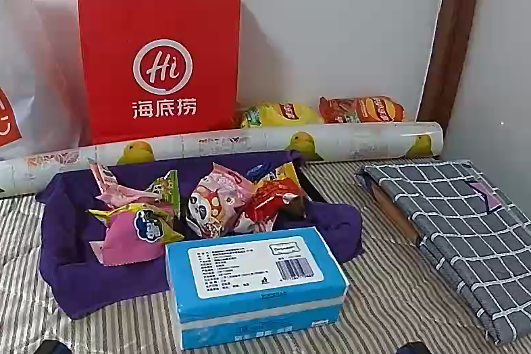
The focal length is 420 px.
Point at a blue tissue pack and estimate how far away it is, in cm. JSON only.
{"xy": [246, 286], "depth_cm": 35.5}
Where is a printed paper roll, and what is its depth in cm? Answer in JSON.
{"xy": [17, 177], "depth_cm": 52.2}
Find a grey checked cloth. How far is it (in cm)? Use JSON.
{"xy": [494, 256], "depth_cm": 45.6}
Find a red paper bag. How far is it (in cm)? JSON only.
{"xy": [156, 46], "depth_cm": 52.9}
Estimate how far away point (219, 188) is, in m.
0.482
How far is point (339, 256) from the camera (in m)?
0.470
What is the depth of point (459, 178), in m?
0.598
